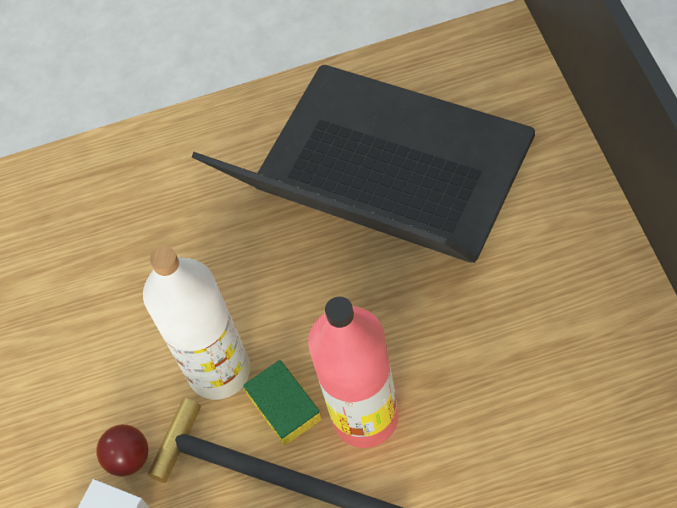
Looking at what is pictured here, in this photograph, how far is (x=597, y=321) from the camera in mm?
1532

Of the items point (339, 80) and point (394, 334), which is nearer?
point (394, 334)

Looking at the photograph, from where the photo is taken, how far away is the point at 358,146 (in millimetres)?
1702

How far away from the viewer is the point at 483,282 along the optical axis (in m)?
1.581

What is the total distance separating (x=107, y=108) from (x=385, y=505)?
5.427 ft

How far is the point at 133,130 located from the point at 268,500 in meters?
0.644

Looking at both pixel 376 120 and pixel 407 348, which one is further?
pixel 376 120

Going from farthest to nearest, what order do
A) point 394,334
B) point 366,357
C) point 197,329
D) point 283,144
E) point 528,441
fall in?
point 283,144
point 394,334
point 528,441
point 197,329
point 366,357

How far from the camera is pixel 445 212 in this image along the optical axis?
1628 mm

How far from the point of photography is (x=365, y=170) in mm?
1680

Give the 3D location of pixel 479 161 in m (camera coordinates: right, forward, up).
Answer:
(0.206, 1.667, 0.135)

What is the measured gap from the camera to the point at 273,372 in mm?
1515

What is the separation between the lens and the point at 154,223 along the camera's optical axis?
1.691 meters

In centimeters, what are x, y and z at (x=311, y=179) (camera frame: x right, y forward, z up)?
(-3.9, 168.4, 11.0)

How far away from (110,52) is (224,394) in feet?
5.192

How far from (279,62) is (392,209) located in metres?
1.253

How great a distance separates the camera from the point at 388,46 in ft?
5.930
